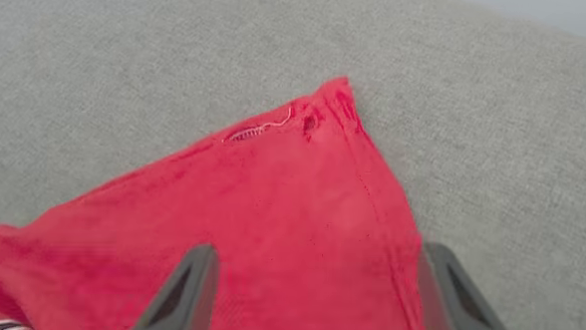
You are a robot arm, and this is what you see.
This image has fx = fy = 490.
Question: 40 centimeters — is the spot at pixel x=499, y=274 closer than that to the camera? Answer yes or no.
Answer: yes

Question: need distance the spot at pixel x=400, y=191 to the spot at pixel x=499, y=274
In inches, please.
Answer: Looks like 3 inches.

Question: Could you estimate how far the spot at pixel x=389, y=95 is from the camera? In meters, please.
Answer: Depth: 0.31 meters.

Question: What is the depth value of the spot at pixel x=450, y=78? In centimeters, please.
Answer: Depth: 31 centimeters.

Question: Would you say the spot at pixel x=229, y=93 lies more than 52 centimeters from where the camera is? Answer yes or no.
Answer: no

